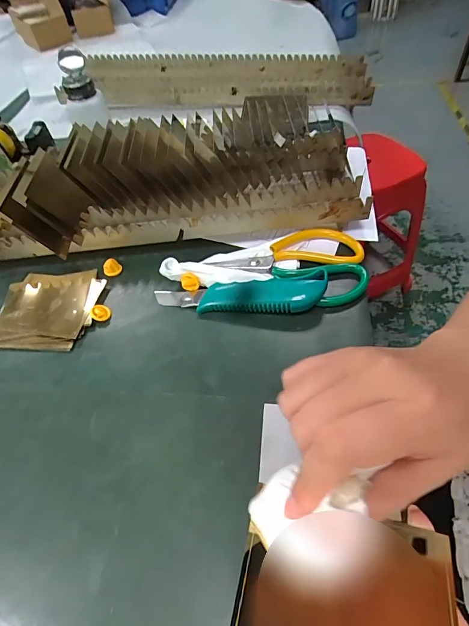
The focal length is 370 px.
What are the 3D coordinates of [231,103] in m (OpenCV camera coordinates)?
(-0.006, -0.365, 0.652)

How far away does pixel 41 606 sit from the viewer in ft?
0.791

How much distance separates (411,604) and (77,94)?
59.7cm

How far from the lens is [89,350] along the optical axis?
36.8cm

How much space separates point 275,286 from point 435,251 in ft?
4.158

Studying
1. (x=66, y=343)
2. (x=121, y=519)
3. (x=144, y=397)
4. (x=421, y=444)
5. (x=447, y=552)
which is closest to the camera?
(x=421, y=444)

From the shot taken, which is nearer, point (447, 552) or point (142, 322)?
point (447, 552)

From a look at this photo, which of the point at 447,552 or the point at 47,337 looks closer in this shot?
the point at 447,552

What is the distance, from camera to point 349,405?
0.163m

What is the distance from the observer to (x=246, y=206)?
1.425 feet

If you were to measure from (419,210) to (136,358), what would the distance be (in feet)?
3.364

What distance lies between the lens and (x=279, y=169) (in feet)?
1.494

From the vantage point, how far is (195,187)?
16.11 inches

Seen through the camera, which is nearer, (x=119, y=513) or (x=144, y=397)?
(x=119, y=513)

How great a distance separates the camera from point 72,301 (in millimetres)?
405

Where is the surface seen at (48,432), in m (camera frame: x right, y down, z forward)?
(-0.157, 0.101, 0.315)

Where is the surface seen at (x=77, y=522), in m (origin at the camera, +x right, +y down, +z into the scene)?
(-0.114, 0.152, 0.271)

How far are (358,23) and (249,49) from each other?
4.449ft

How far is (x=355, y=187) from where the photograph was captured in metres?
0.434

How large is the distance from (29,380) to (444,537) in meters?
0.346

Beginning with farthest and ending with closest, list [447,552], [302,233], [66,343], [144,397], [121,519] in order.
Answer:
[302,233] → [66,343] → [144,397] → [121,519] → [447,552]

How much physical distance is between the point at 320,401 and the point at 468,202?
64.33 inches

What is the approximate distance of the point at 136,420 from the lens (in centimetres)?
32.0
